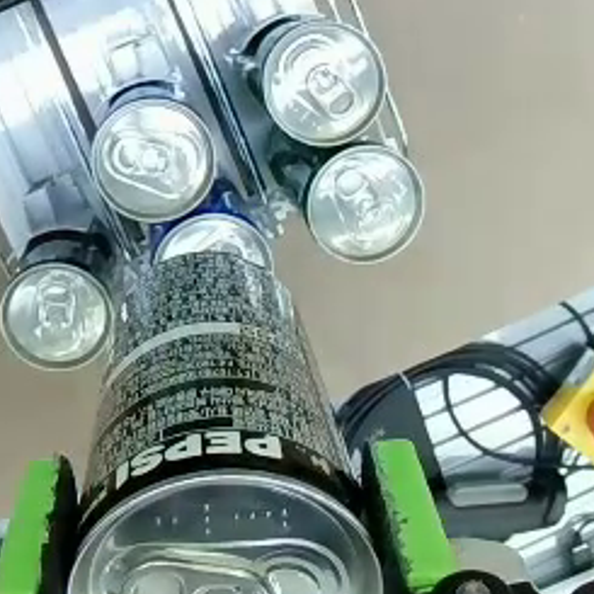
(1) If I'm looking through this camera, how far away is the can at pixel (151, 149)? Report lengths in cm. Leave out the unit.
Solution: 35.8
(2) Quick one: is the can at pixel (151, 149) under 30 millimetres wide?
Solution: no
